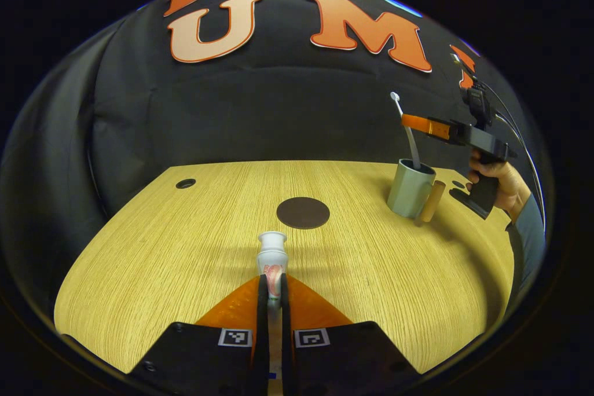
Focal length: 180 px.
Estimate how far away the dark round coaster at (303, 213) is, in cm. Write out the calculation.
Real size ≈ 10.3 cm
Edge pixels: (276, 213), (329, 213)
Size in pixels = 329 - 276 = 53 px
Distance from the camera = focal length * real size / size in pixels = 180 * 10.3 / 53 = 35.0 cm
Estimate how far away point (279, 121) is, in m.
0.478
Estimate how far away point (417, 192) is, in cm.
27.5
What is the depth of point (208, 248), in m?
0.280
